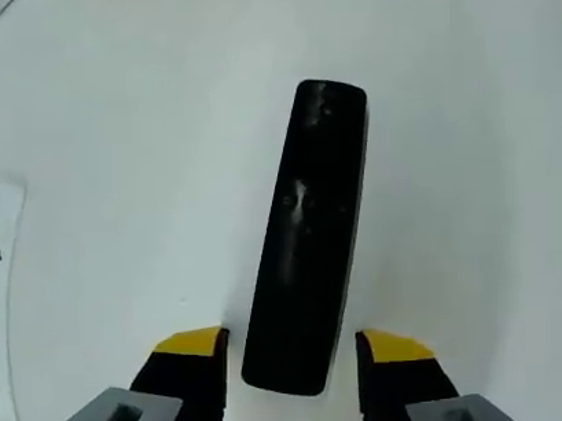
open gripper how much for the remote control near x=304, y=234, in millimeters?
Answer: 36mm
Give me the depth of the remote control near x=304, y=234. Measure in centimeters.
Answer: 11cm
